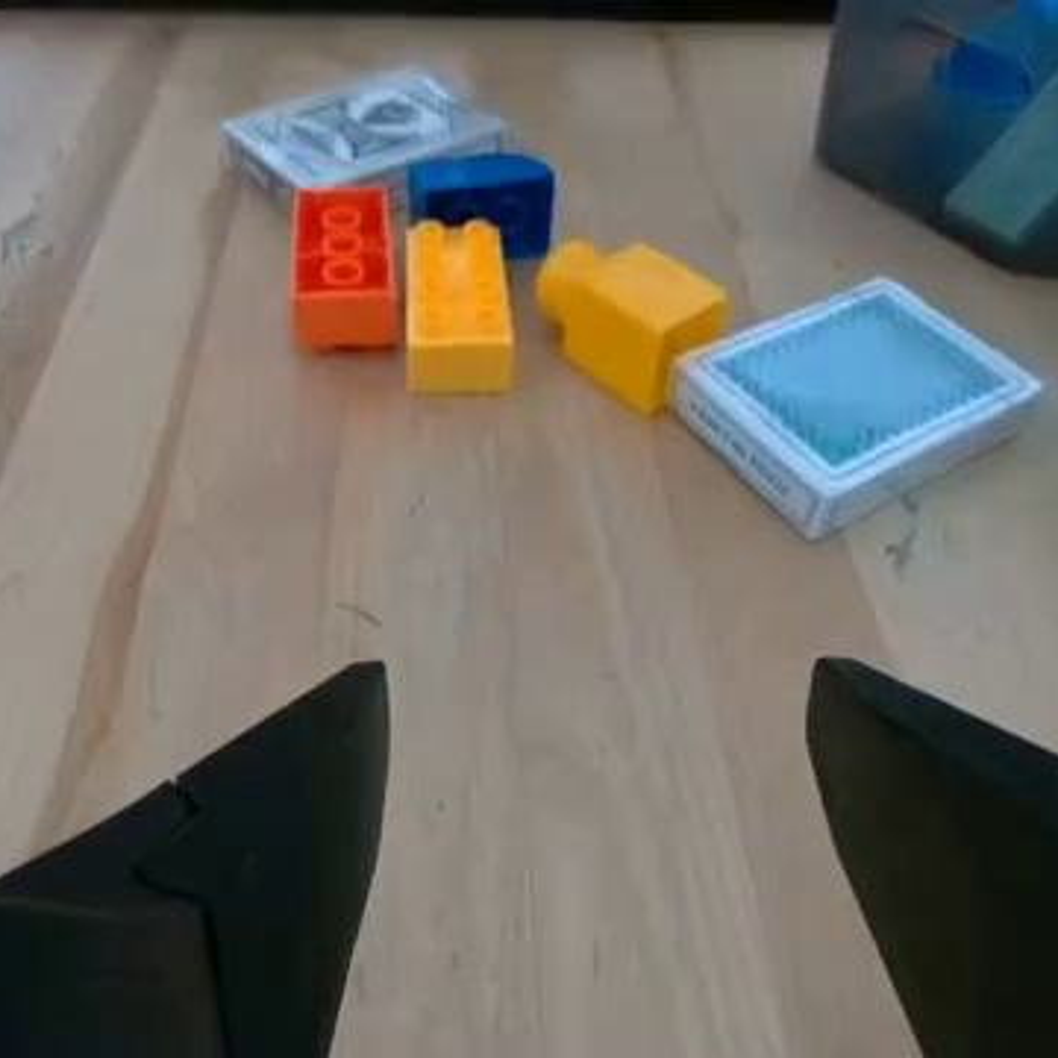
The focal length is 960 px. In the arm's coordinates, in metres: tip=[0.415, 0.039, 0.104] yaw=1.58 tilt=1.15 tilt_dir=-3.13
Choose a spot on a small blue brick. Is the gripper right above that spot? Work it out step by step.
Small blue brick: pixel (483, 186)
Spot straight below the gripper: (557, 1009)
Error right in the image: about -0.018 m
Error up in the image: about 0.245 m
Image right, in the arm's axes = (cos(yaw), sin(yaw)) = (cos(1.58), sin(1.58)) = (-0.009, 1.000)
Image up, in the arm's axes = (-sin(yaw), cos(yaw)) = (-1.000, -0.009)
Move = error right * image right + error up * image up = -0.018 * (-0.009, 1.000) + 0.245 * (-1.000, -0.009) = (-0.245, -0.020) m
Target = tip + move = (0.415, 0.039) + (-0.245, -0.020) = (0.170, 0.019) m
Distance to move = sqrt((-0.245)^2 + (-0.020)^2) = 0.246 m
Lined up (within 0.02 m)? 0.246 >= 0.02, so no
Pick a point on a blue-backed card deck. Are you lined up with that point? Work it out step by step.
Blue-backed card deck: pixel (856, 395)
Spot straight below the gripper: (557, 1009)
Error right in the image: about 0.091 m
Error up in the image: about 0.159 m
Image right, in the arm's axes = (cos(yaw), sin(yaw)) = (cos(1.58), sin(1.58)) = (-0.009, 1.000)
Image up, in the arm's axes = (-sin(yaw), cos(yaw)) = (-1.000, -0.009)
Move = error right * image right + error up * image up = 0.091 * (-0.009, 1.000) + 0.159 * (-1.000, -0.009) = (-0.160, 0.090) m
Target = tip + move = (0.415, 0.039) + (-0.160, 0.090) = (0.255, 0.129) m
Distance to move = sqrt((-0.160)^2 + 0.090^2) = 0.184 m
Lined up (within 0.02 m)? 0.184 >= 0.02, so no
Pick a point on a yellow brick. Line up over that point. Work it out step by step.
Yellow brick: pixel (456, 307)
Spot straight below the gripper: (557, 1009)
Error right in the image: about -0.025 m
Error up in the image: about 0.192 m
Image right, in the arm's axes = (cos(yaw), sin(yaw)) = (cos(1.58), sin(1.58)) = (-0.009, 1.000)
Image up, in the arm's axes = (-sin(yaw), cos(yaw)) = (-1.000, -0.009)
Move = error right * image right + error up * image up = -0.025 * (-0.009, 1.000) + 0.192 * (-1.000, -0.009) = (-0.192, -0.027) m
Target = tip + move = (0.415, 0.039) + (-0.192, -0.027) = (0.223, 0.012) m
Distance to move = sqrt((-0.192)^2 + (-0.027)^2) = 0.194 m
Lined up to begin with (within 0.02 m)? 0.194 >= 0.02, so no
